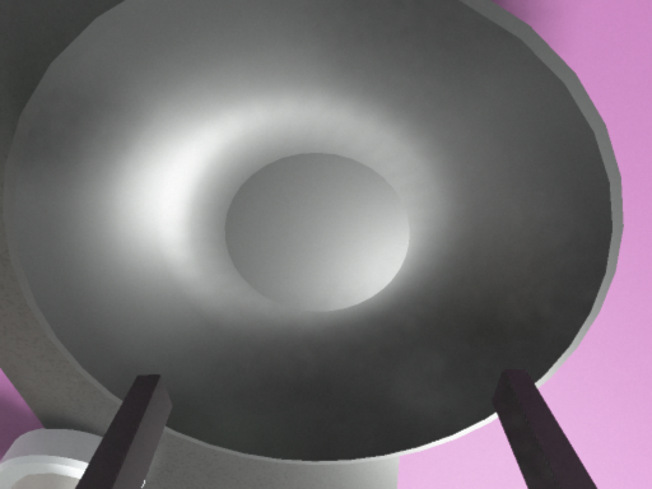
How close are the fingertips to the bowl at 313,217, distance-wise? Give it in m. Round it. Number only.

0.07

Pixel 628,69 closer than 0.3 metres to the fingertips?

yes

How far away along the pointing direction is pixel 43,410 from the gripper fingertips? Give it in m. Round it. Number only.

0.08

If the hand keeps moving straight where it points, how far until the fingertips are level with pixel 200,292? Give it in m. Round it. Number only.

0.07

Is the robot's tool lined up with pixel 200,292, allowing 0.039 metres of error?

no

